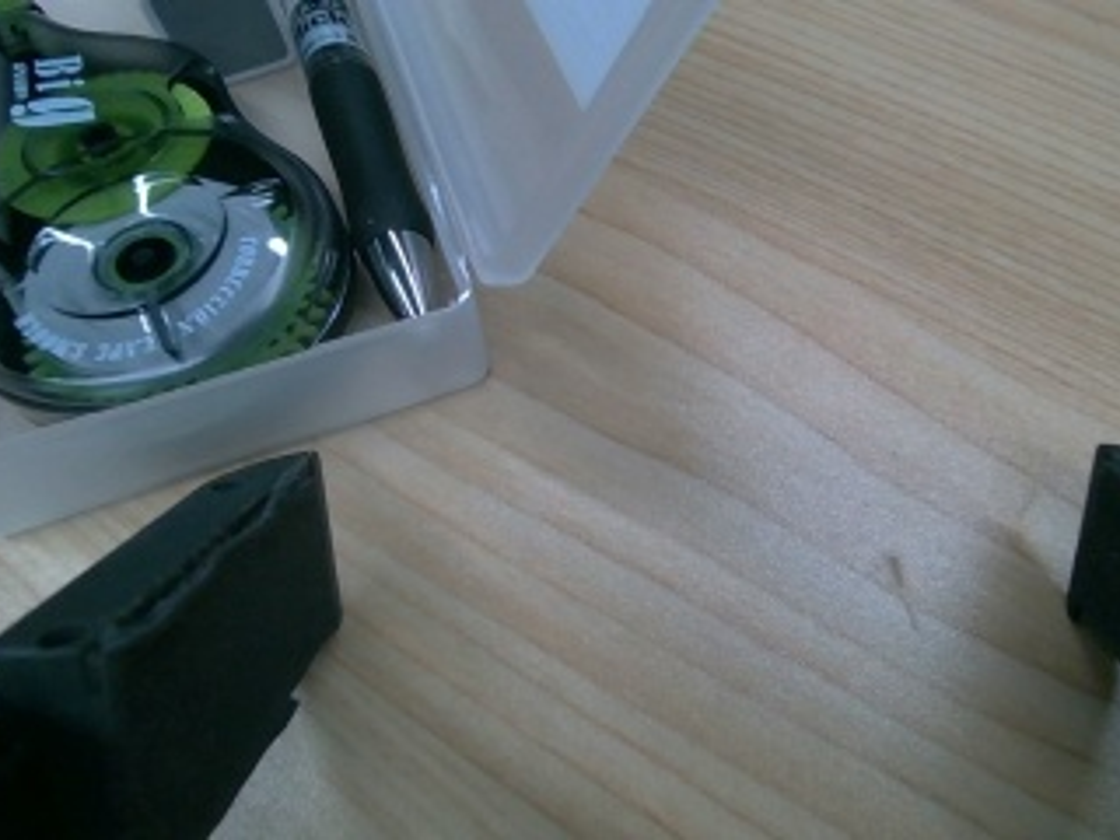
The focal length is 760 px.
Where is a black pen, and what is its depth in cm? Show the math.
Pixel: (393, 236)
Endpoints: (334, 165), (401, 146)
Apparent span = sqrt((401 - 334)**2 + (165 - 146)**2) = 70 px
True span ~ 1.1 cm
Distance = focal length * true span / apparent span = 760 * 1.1 / 70 = 11.9 cm
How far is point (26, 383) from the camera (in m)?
0.096
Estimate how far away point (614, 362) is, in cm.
11.3
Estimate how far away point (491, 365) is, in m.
0.113
